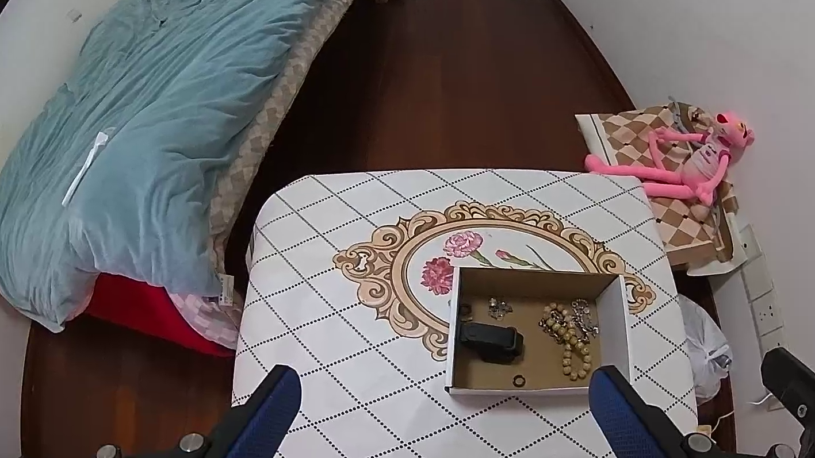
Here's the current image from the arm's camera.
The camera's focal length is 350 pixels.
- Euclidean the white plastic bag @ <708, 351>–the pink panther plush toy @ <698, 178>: 41 cm
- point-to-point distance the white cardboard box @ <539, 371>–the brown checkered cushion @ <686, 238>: 59 cm
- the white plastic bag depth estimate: 61 cm
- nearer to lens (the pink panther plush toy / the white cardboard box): The white cardboard box
